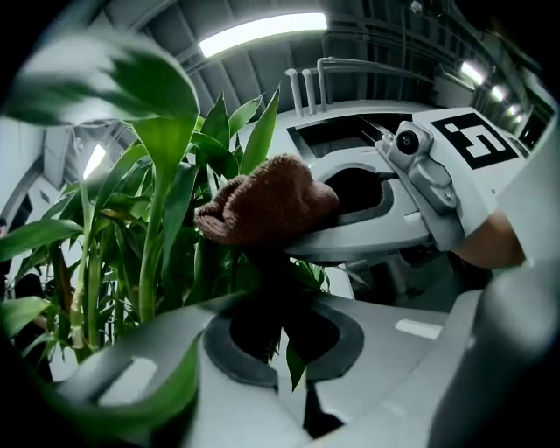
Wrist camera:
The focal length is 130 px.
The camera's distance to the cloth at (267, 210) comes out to 74 millimetres.
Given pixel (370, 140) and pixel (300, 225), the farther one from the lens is pixel (370, 140).
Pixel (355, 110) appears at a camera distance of 1097 millimetres.
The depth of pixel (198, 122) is 282 millimetres.
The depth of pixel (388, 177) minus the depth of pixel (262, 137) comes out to -76 millimetres.
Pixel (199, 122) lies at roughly 281 millimetres from the camera.
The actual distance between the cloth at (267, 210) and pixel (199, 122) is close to 402 millimetres.
